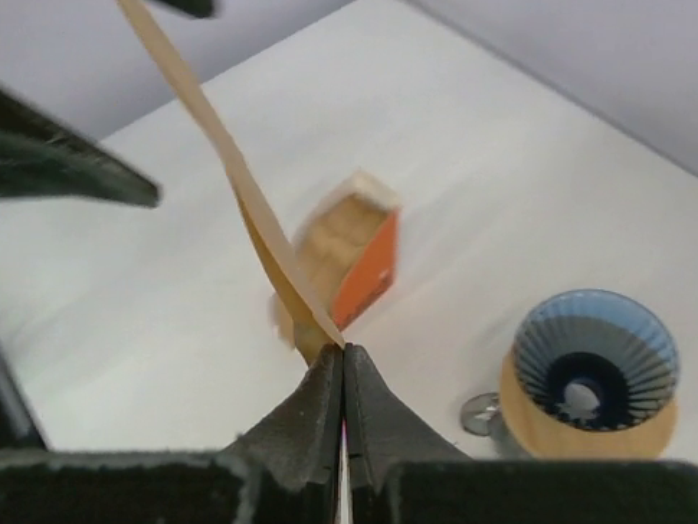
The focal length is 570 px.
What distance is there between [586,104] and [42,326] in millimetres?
695

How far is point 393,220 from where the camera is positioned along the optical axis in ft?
1.61

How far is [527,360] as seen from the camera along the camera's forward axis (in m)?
0.38

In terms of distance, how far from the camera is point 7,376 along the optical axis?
55.5 cm

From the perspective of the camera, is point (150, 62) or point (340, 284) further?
point (150, 62)

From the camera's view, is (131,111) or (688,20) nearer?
(688,20)

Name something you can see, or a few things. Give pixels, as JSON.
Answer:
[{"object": "coffee filter", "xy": [190, 91]}]

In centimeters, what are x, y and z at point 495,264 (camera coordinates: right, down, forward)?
(15.2, 0.3, 58.7)

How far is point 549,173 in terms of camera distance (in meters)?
0.65

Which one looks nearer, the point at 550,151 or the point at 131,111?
the point at 550,151

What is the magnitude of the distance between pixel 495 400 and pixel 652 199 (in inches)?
13.49

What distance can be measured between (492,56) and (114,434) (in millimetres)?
659

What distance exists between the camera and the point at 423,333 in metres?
0.55

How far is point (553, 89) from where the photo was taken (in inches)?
28.84

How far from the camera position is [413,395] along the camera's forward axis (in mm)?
511

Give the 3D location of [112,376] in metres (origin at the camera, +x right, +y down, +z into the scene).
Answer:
(-0.232, 0.113, 0.545)

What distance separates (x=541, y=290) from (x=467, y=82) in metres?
0.33

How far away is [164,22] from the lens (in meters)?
0.76
